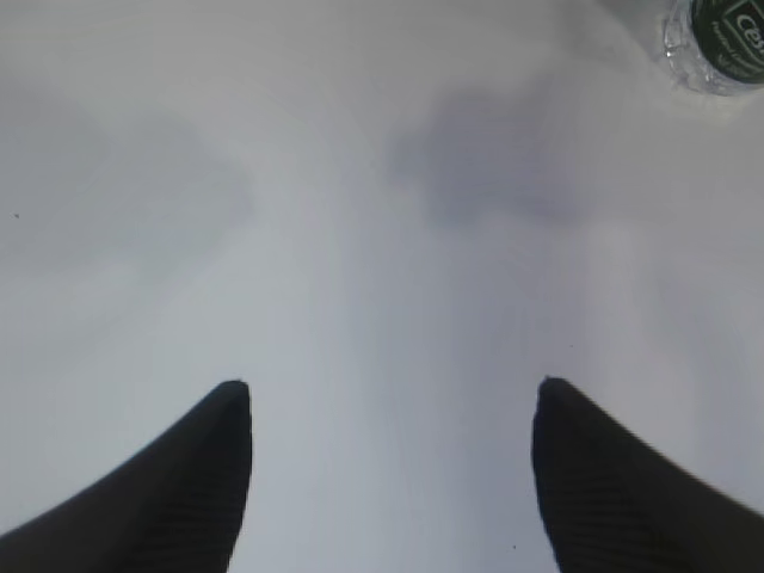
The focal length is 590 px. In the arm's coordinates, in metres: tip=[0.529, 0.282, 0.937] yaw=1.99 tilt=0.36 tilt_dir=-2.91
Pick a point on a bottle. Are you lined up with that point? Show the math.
Bottle: at (712, 36)
Spot straight below the gripper: (363, 330)
Error right in the image ≈ 0.145 m
Error up in the image ≈ 0.130 m
Image right, in the arm's axes = (cos(yaw), sin(yaw)) = (cos(1.99), sin(1.99)) = (-0.407, 0.913)
Image up, in the arm's axes = (-sin(yaw), cos(yaw)) = (-0.913, -0.407)
Move = error right × image right + error up × image up = 0.145 × (-0.407, 0.913) + 0.130 × (-0.913, -0.407) = (-0.178, 0.079) m
New position = tip + move = (0.529, 0.282) + (-0.178, 0.079) = (0.351, 0.361) m
Length of the move = √((-0.178)² + 0.079²) = 0.195 m
Lined up (within 0.02 m)? 0.195 ≥ 0.02, so no
